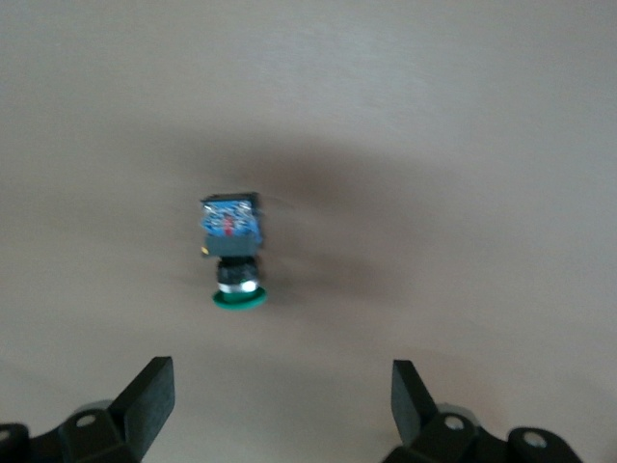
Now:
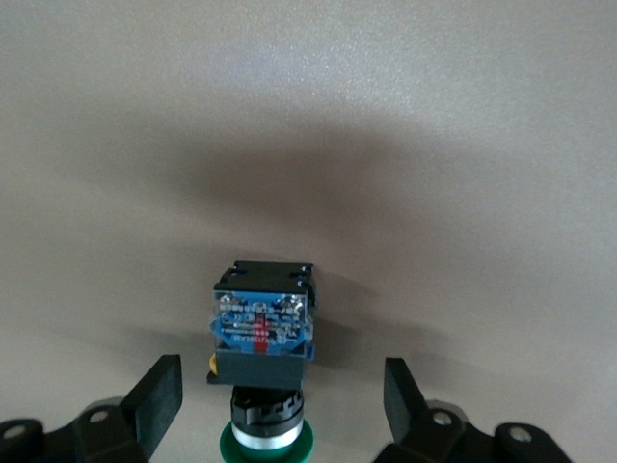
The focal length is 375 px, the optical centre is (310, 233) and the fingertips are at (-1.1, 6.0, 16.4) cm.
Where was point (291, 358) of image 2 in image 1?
[246, 237]
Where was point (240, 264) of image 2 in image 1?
[216, 194]
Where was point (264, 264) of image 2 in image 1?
[229, 194]
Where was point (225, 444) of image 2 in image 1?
[215, 297]
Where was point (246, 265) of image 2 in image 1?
[219, 194]
